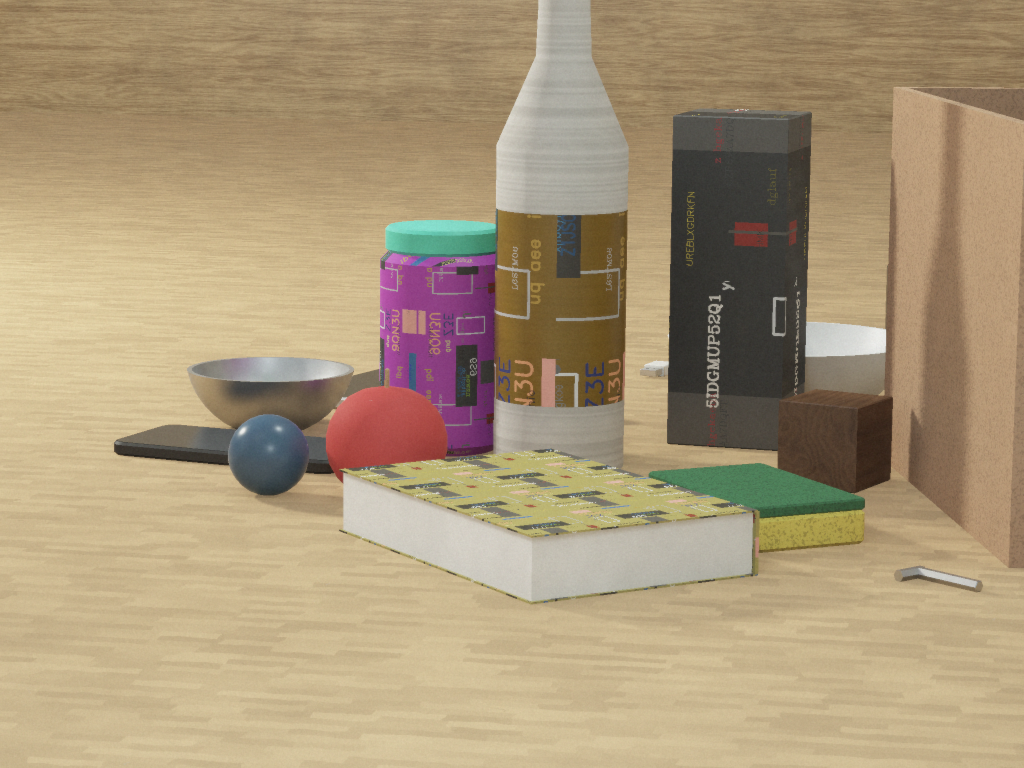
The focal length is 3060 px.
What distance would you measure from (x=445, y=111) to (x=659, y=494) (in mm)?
3024

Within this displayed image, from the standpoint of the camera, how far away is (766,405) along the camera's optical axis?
183.3cm

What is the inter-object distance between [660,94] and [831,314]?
2032 millimetres

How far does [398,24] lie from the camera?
14.776ft

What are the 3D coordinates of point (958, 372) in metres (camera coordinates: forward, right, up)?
(1.623, 0.237, 0.006)

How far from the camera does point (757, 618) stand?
1.406 metres

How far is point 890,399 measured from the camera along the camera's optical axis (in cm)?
173.7

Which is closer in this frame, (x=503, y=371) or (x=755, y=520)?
(x=755, y=520)

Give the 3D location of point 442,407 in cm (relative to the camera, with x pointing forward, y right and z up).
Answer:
(179.5, -4.1, -1.4)

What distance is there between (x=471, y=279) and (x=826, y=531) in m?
0.322

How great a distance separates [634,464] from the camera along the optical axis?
1788 millimetres

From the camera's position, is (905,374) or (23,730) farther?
(905,374)

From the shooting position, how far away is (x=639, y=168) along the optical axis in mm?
3770

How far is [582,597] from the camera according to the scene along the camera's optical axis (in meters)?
1.444

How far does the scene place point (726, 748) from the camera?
46.84 inches

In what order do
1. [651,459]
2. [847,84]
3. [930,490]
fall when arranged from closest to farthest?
[930,490]
[651,459]
[847,84]

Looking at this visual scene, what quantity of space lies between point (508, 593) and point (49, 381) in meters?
0.702
